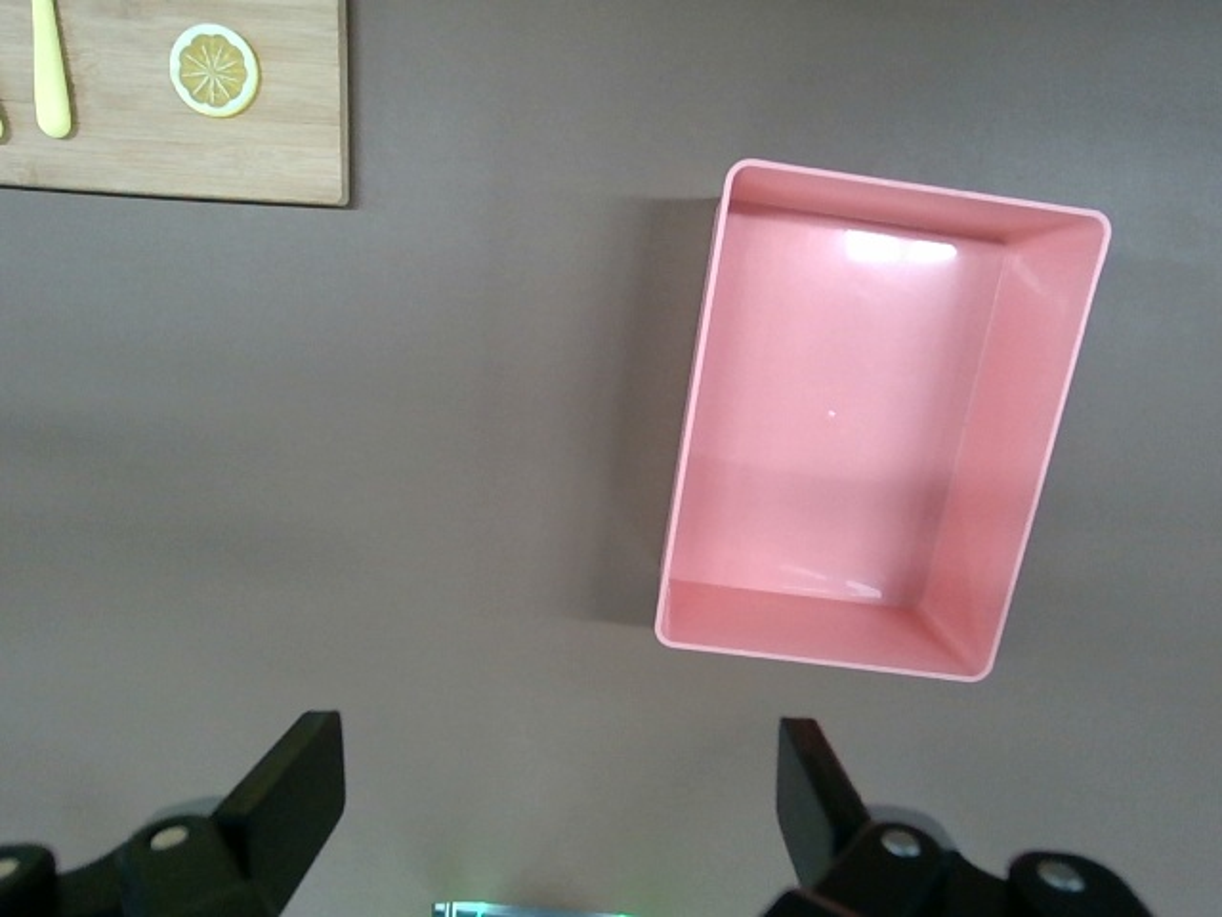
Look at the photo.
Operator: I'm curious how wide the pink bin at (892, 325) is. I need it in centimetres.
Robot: 24.7 centimetres
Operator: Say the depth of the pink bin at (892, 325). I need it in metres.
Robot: 0.556 metres
